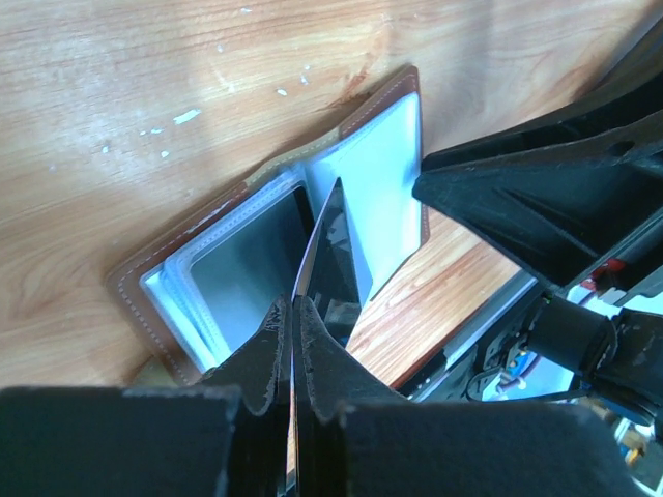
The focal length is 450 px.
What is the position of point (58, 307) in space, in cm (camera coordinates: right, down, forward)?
(-8.1, 1.7, 12.7)

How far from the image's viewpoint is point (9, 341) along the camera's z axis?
0.120 m

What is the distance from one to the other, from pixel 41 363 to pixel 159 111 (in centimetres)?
8.5

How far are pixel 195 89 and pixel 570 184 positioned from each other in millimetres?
147

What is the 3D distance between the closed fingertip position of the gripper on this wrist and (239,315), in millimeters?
27

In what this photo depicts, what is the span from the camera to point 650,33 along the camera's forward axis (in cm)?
38.9

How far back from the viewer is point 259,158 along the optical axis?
0.530 ft

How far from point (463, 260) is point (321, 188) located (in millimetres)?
181

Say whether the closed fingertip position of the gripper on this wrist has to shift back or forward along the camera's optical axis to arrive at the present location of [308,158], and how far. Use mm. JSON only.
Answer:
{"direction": "forward", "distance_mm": 21}

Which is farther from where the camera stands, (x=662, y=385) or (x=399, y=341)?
(x=662, y=385)

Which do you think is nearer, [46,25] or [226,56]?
[46,25]

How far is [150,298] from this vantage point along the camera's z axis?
14.0cm

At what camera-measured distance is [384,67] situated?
0.631 ft

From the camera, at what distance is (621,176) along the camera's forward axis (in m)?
0.175

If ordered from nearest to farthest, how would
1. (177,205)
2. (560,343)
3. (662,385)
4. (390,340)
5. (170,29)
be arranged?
(170,29) → (177,205) → (390,340) → (662,385) → (560,343)

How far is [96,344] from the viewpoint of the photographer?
0.140 meters

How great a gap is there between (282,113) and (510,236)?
11.8 centimetres

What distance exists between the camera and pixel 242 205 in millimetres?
152

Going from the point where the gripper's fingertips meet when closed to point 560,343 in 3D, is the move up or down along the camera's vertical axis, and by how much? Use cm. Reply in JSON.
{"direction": "down", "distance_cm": 7.1}

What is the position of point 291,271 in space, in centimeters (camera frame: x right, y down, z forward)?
(-1.6, 0.9, 17.6)

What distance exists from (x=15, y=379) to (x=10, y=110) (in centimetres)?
7.8

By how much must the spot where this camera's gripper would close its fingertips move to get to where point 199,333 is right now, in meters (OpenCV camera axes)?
(-0.034, 0.011, 0.007)

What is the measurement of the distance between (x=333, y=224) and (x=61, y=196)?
0.090 metres

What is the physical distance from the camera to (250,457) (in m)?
0.043

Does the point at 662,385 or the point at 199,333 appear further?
the point at 662,385

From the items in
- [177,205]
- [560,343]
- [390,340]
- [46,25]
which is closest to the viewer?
[46,25]

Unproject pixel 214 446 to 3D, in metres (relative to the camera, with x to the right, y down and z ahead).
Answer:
(-0.008, 0.014, 0.031)
